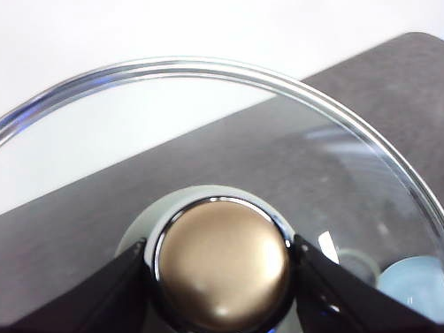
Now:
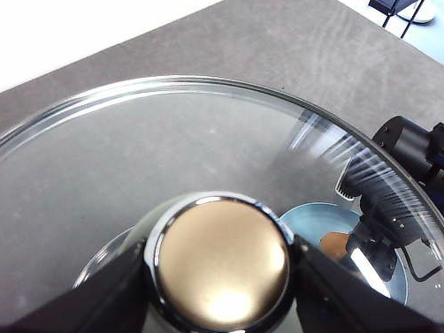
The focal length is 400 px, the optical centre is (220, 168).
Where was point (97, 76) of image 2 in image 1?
[226, 132]
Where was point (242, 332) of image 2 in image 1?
moved
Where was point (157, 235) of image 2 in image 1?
moved
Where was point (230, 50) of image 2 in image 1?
[348, 106]
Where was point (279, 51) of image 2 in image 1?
[400, 105]
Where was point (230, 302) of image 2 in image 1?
moved
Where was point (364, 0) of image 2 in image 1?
out of view
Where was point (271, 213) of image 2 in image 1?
moved
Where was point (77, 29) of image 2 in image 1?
[212, 94]
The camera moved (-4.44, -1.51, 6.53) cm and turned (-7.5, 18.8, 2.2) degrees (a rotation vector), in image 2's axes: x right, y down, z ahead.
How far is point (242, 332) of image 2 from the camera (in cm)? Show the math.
In image 1: it moved, so can't triangulate
Estimated depth ≈ 9.9 cm
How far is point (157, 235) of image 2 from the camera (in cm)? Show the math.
In image 1: it moved, so can't triangulate
Estimated depth ≈ 10.9 cm
